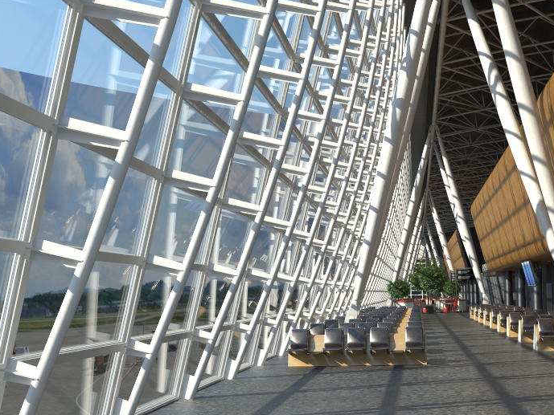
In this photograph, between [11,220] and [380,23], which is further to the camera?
[380,23]

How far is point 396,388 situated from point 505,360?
5.53 metres

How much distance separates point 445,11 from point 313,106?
17911 millimetres

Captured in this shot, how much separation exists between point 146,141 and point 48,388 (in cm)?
308

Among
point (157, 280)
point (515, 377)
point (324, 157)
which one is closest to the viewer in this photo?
point (157, 280)

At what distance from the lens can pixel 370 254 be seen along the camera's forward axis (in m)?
23.8

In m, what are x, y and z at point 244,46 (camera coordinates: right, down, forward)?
(-0.51, -2.52, 11.66)

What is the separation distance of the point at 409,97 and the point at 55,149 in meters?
17.8

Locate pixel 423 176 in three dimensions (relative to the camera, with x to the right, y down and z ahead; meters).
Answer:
(12.33, -2.64, 59.78)

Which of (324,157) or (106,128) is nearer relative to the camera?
(106,128)

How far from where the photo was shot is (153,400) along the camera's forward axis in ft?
35.1

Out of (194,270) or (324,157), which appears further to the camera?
(324,157)

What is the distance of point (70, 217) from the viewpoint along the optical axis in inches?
286

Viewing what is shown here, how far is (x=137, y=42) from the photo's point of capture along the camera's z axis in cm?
803

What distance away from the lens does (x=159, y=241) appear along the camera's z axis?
971cm

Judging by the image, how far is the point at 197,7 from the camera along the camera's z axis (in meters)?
9.40

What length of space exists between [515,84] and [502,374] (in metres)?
11.8

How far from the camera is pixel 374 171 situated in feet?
117

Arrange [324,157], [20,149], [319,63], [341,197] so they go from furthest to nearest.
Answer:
[324,157]
[341,197]
[319,63]
[20,149]

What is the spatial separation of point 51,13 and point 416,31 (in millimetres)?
17940

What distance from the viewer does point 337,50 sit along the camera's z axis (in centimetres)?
1732

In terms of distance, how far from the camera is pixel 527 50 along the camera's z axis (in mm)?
47631

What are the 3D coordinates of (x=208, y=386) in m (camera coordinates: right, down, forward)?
(-1.29, 3.36, 13.14)
